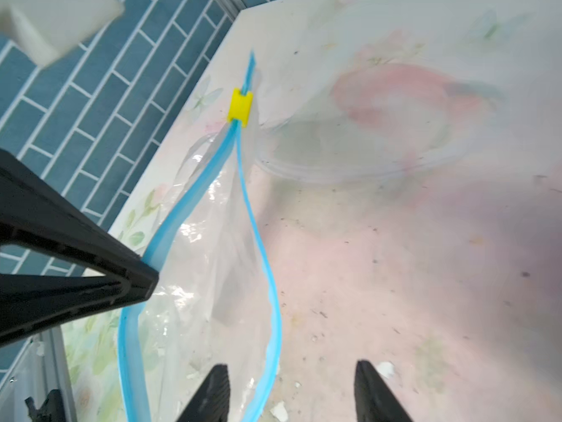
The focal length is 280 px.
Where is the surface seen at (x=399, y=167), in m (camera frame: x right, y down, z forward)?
(0.106, -0.036, 0.254)

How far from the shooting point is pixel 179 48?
0.627m

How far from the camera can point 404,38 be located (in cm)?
31.2

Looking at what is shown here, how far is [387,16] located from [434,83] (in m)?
0.131

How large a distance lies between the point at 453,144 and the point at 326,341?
0.605ft

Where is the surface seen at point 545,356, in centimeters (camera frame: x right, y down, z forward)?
(14.8, 7.6, 15.5)

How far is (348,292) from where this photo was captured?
0.776 feet

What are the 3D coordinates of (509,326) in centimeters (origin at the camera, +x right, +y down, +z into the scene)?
(13.8, 6.5, 16.9)

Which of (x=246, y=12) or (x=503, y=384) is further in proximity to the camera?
(x=246, y=12)

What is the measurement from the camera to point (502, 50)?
240mm

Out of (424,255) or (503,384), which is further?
(424,255)

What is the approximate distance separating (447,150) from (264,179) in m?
0.201

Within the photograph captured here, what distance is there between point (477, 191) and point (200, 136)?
1.399ft

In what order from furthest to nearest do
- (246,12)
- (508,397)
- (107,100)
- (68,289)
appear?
(246,12)
(107,100)
(508,397)
(68,289)

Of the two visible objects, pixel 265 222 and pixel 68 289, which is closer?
pixel 68 289

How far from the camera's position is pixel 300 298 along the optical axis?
0.858 ft

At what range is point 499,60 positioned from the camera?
23.8 cm

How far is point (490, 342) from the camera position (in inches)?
6.73

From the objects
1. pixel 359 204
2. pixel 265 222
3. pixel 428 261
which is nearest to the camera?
pixel 428 261

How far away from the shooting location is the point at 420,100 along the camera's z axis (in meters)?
0.268

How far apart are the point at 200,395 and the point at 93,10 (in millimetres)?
105

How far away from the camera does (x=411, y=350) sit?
0.194 m

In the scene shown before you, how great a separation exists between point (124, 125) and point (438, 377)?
649 mm
